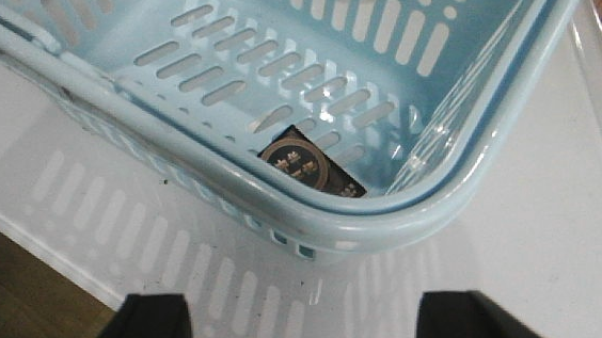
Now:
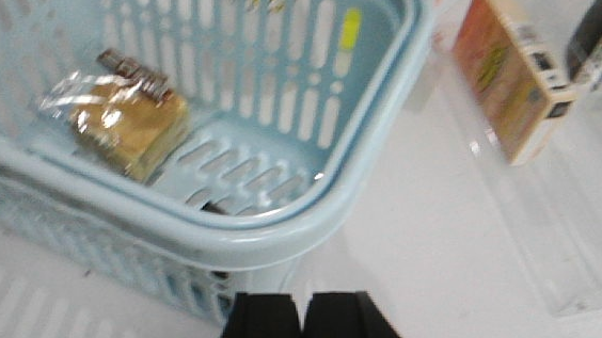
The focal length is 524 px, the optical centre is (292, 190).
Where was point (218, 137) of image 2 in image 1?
[303, 48]
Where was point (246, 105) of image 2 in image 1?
[338, 17]
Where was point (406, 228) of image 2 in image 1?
[496, 174]
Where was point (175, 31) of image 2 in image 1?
out of view
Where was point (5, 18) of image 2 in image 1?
out of view
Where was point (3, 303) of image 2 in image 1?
[86, 201]
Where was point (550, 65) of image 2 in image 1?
out of view
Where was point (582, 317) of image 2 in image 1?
out of view
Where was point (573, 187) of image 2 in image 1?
out of view
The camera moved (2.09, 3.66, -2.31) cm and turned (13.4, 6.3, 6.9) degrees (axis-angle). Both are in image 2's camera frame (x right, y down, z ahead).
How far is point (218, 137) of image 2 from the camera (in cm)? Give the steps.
Match in image 1: (303, 48)
Lens distortion: small
With the camera's turn undone = (303, 48) rotated by (-13.4, -6.3, -6.9) degrees = (236, 176)
Parallax in y = 176 - 137 = 39 px
Pixels from centre = 176 - 190 = -14 px
Depth = (focal length * move down - pixels from centre * move ahead) / parallax = (524 * 3.66 - (-14) * (-2.31)) / 39 = (1917.84 - 32.34) / 39 = 1885.5 / 39 = 48.3 cm
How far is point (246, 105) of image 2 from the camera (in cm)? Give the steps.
Match in image 1: (338, 17)
Lens distortion: small
With the camera's turn undone = (338, 17) rotated by (-13.4, -6.3, -6.9) degrees = (266, 145)
Parallax in y = 145 - 105 = 40 px
Pixels from centre = 145 - 190 = -45 px
Depth = (focal length * move down - pixels from centre * move ahead) / parallax = (524 * 3.66 - (-45) * (-2.31)) / 40 = (1917.84 - 103.95) / 40 = 1813.89 / 40 = 45.3 cm
